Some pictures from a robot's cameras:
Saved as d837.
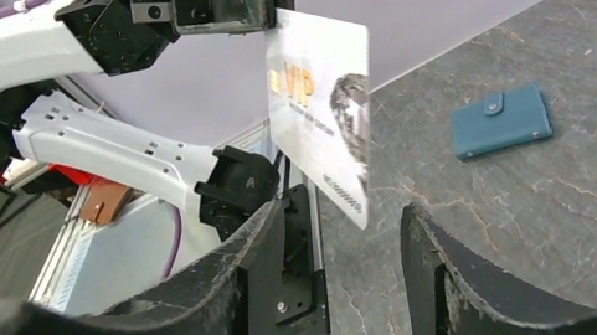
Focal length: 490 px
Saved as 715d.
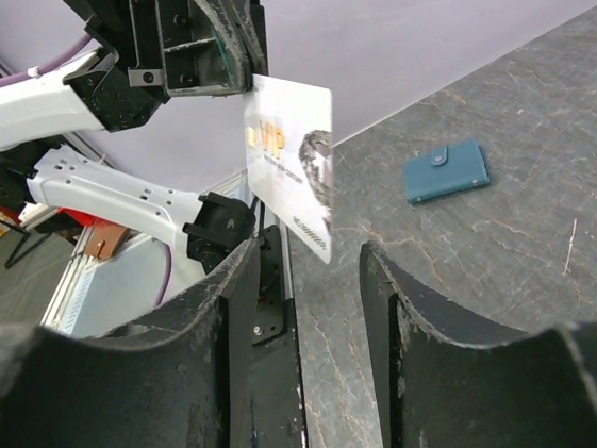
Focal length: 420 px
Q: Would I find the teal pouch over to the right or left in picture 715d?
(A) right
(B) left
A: (A) right
